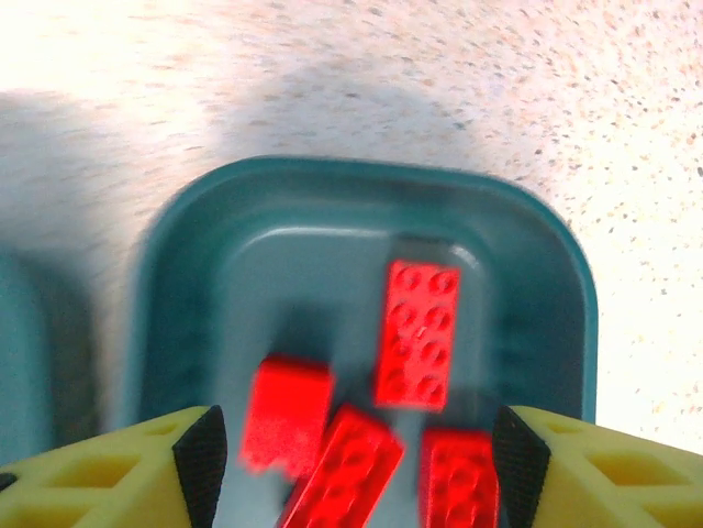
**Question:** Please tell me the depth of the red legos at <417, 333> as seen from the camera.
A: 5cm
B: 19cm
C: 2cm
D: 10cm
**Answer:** B: 19cm

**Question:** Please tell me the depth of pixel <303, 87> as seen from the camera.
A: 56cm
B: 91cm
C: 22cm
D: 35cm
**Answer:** C: 22cm

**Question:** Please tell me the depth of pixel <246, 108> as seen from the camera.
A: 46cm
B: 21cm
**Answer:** B: 21cm

